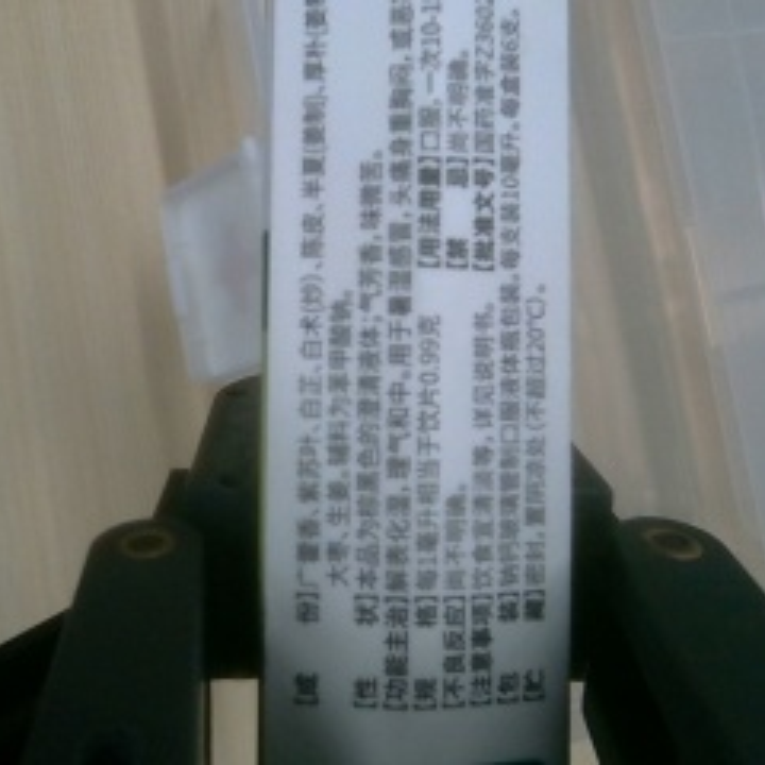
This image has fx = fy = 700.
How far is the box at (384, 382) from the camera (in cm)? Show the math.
Real size: about 3.1 cm
Endpoints: (266, 382), (568, 382)
Size in the image = 568 - 266 = 302 px
Distance from the camera = focal length * real size / size in the image = 700 * 3.1 / 302 = 7.2 cm
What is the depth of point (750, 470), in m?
0.332
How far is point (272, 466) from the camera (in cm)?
6.9
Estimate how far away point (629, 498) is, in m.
0.322
